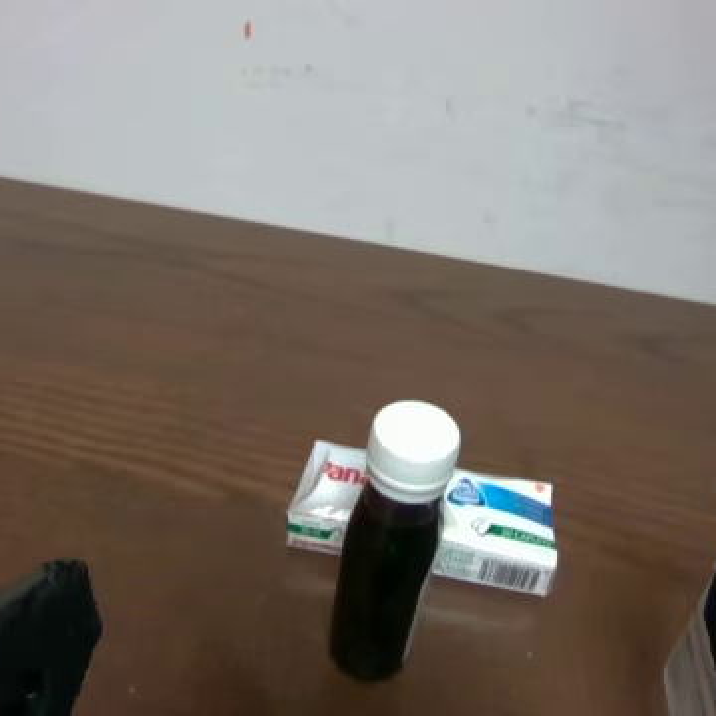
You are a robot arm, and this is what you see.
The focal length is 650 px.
**Quick check: width of the white cap?
A) 14 millimeters
B) 3 millimeters
C) 6 millimeters
D) 29 millimeters**
D) 29 millimeters

**What's the range from the camera to the white cap?
A) 209 millimeters
B) 138 millimeters
C) 91 millimeters
D) 60 millimeters**
A) 209 millimeters

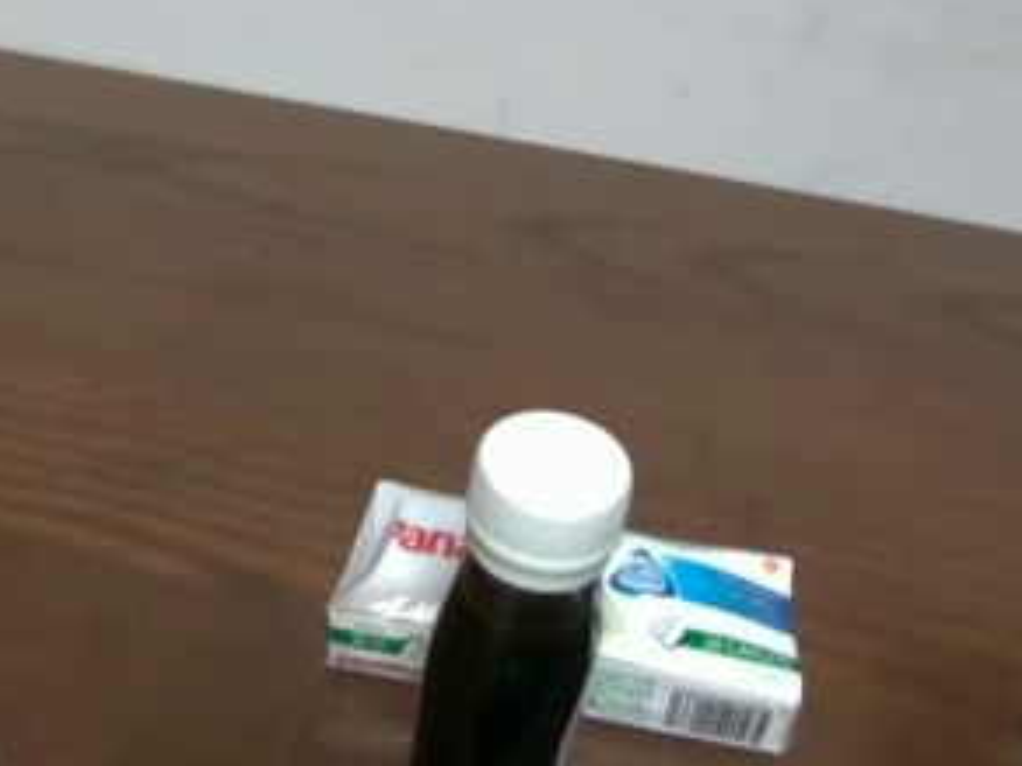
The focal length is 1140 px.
**What's the range from the camera to the Panadol box?
A) 187 millimeters
B) 125 millimeters
C) 281 millimeters**
C) 281 millimeters

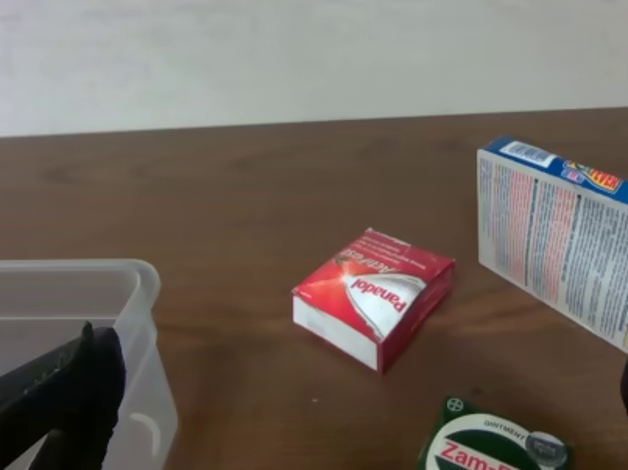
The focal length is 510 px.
**What's the range from the camera to the red Panadol box?
A) 193 millimeters
B) 303 millimeters
C) 123 millimeters
D) 79 millimeters**
B) 303 millimeters

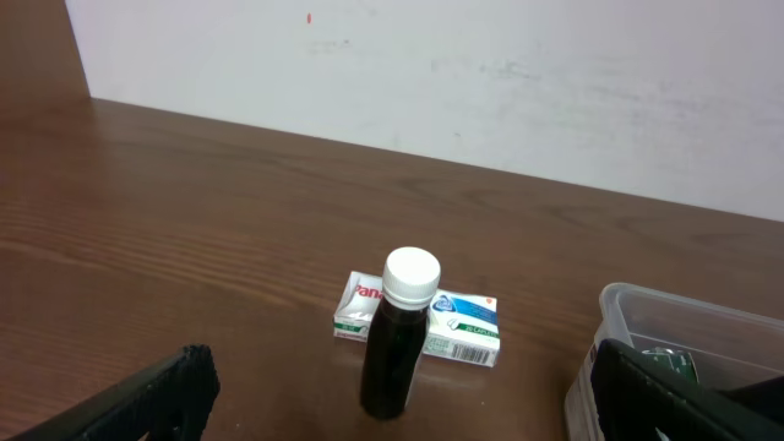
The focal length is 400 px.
**What's the range from the camera to the white cap?
A) 889 millimeters
B) 209 millimeters
C) 339 millimeters
D) 549 millimeters**
B) 209 millimeters

